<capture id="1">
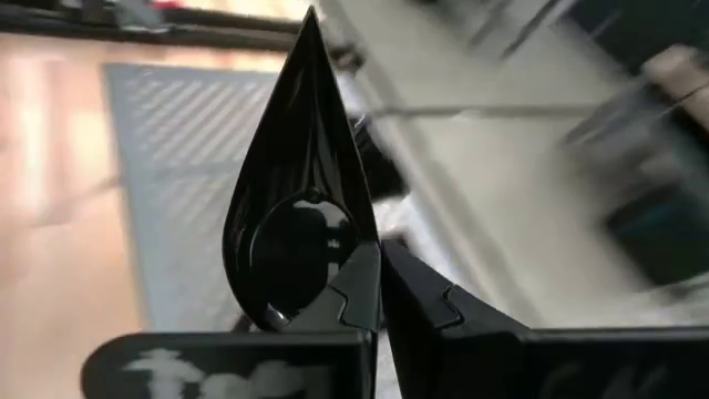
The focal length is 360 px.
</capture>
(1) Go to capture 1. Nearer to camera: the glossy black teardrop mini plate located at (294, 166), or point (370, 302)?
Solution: Closer: point (370, 302)
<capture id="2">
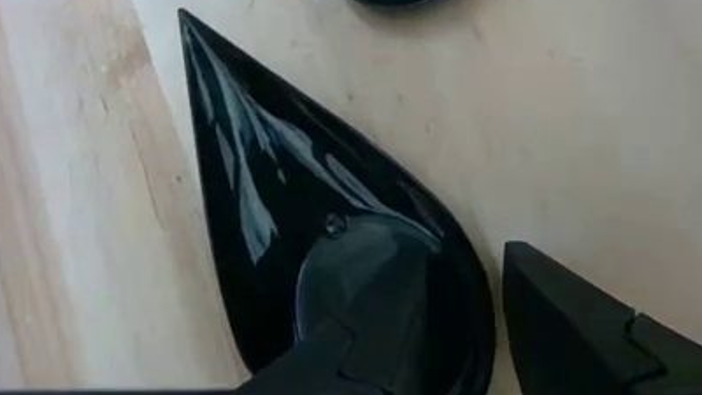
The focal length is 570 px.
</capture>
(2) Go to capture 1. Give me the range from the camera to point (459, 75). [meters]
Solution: 2.75 meters, roughly.
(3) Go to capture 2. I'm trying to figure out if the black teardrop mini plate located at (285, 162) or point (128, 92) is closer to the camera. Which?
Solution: Should be the black teardrop mini plate located at (285, 162).
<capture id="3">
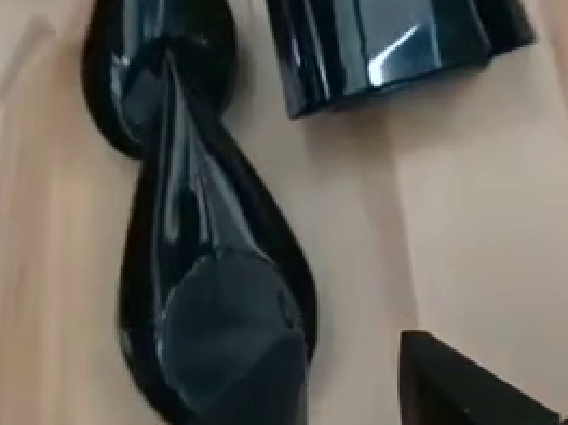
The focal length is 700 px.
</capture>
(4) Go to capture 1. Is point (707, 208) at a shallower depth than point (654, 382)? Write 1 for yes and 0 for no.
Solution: 0
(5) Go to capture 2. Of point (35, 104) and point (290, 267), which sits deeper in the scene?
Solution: Point (35, 104).
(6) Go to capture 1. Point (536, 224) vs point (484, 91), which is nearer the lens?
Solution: Looks like point (536, 224).
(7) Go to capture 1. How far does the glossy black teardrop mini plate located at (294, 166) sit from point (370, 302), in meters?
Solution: Around 0.06 meters.
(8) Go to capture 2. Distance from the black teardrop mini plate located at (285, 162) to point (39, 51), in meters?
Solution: 0.10 meters or so.
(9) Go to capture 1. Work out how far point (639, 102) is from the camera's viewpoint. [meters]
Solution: Maybe 2.44 meters.
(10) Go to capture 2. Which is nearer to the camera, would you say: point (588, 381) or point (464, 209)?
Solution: I'd say point (588, 381).
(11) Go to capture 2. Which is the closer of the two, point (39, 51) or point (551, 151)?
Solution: Should be point (551, 151).
